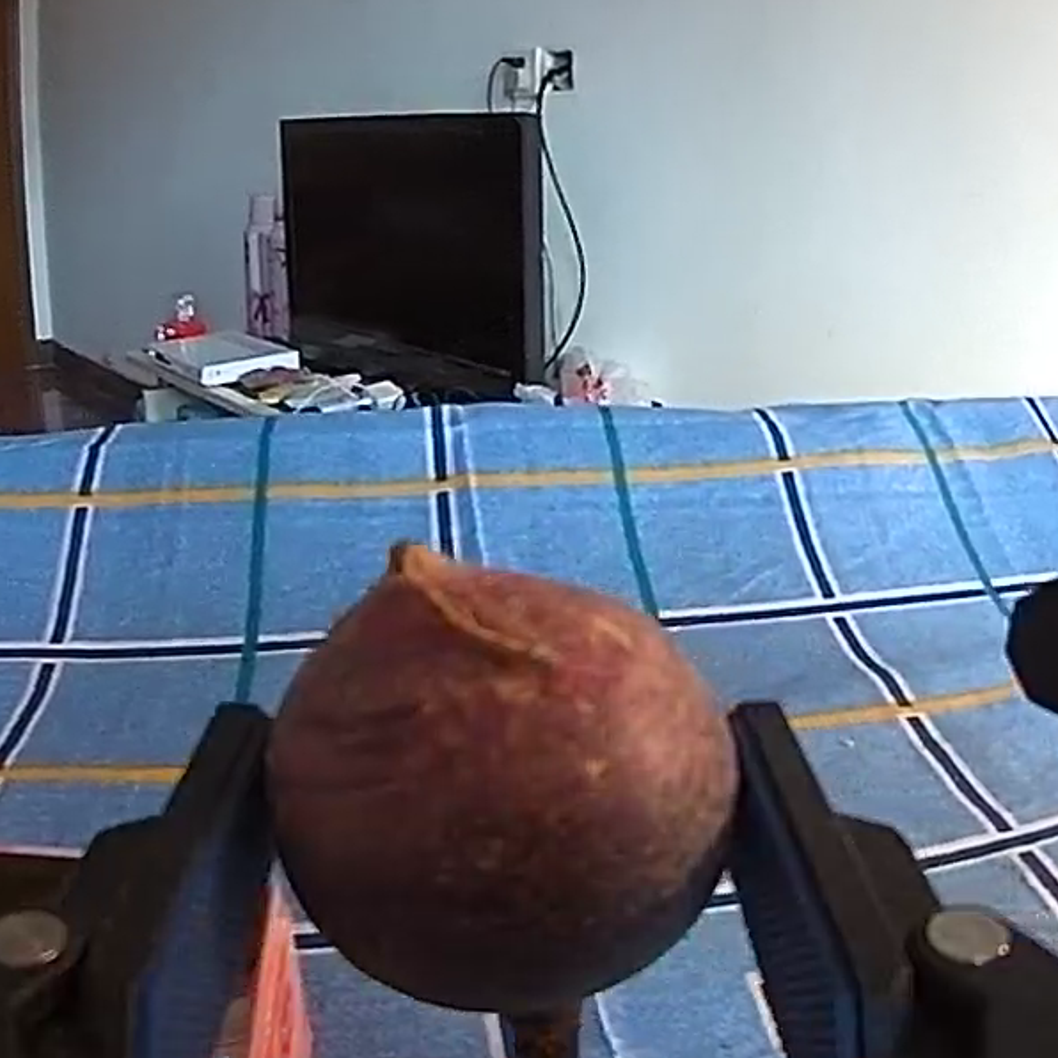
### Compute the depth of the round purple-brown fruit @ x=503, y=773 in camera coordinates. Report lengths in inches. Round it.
It's about 3 inches away.

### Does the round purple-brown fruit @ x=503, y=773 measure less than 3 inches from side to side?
Yes

